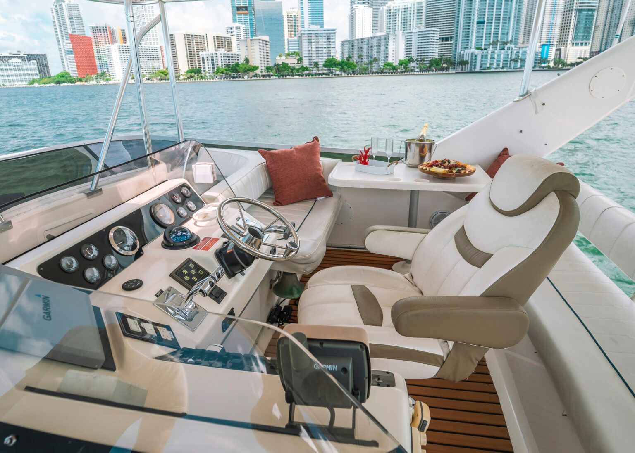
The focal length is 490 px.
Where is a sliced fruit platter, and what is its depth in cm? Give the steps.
Pixel: (447, 169)
Opposite edges: (419, 167), (476, 170)
Apparent size = √((476 - 419)² + (170 - 167)²) = 57 px
Physical size ≈ 30.0 cm
Depth = focal length · physical size / apparent size = 490 · 30.0 / 57 = 257.9 cm
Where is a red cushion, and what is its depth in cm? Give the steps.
Pixel: (297, 173)
Opposite edges: (279, 150), (313, 197)
Apparent size = √((313 - 279)² + (197 - 150)²) = 58 px
Physical size ≈ 36.4 cm
Depth = focal length · physical size / apparent size = 490 · 36.4 / 58 = 307.5 cm
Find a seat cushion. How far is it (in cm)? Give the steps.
Pixel: (371, 307)
Opposite edges: (316, 275), (438, 367)
Apparent size = √((438 - 316)² + (367 - 275)²) = 153 px
Physical size ≈ 56.5 cm
Depth = focal length · physical size / apparent size = 490 · 56.5 / 153 = 180.9 cm
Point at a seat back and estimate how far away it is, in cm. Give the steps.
Pixel: (502, 233)
Opposite edges: (423, 293), (576, 179)
Apparent size = √((576 - 423)² + (293 - 179)²) = 191 px
Physical size ≈ 63.1 cm
Depth = focal length · physical size / apparent size = 490 · 63.1 / 191 = 161.9 cm
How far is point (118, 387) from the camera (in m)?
1.000
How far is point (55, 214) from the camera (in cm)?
153.8
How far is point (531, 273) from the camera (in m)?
1.526
